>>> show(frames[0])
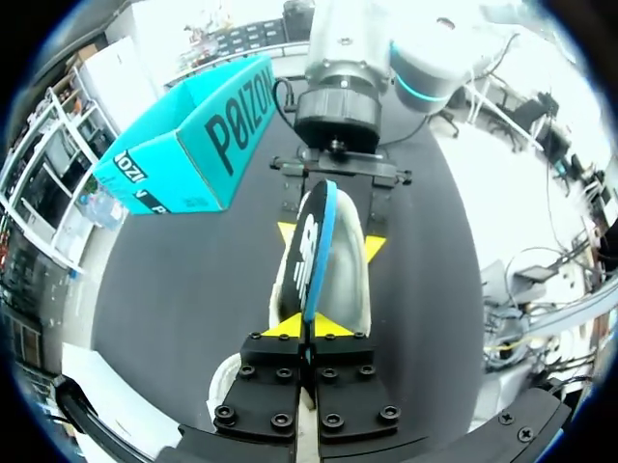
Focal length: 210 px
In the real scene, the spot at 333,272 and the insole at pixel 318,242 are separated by 4.7 centimeters, point to point.
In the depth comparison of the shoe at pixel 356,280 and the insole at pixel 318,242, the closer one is the insole.
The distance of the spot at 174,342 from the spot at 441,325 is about 35.4 centimeters.
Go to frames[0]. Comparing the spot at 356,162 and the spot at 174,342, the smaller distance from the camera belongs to the spot at 356,162.
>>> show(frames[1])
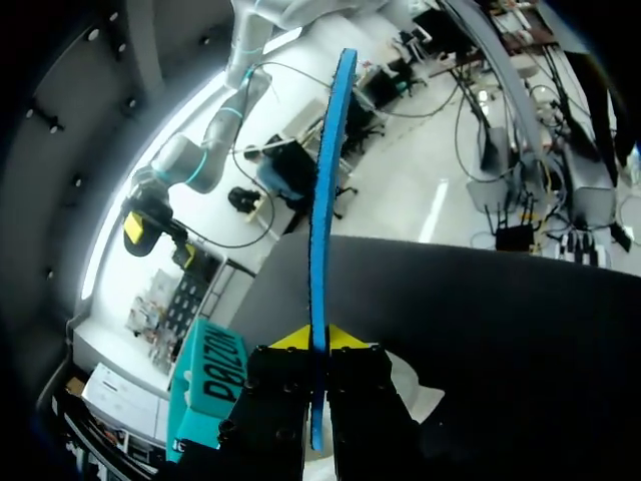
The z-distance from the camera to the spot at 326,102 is 318.9 centimeters.
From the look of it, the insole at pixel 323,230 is 7.7 centimeters from the camera.
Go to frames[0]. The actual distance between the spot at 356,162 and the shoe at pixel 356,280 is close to 11.0 centimeters.
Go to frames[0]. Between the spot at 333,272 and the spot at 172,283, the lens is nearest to the spot at 333,272.
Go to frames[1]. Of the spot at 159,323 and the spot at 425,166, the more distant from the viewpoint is the spot at 159,323.
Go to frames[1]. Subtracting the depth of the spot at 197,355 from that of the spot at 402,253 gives -5.4 centimeters.
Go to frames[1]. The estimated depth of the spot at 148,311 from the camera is 225.5 centimeters.
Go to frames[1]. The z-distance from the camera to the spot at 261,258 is 303.5 centimeters.
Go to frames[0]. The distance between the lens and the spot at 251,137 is 35.7 centimeters.
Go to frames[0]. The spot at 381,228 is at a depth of 19.3 centimeters.
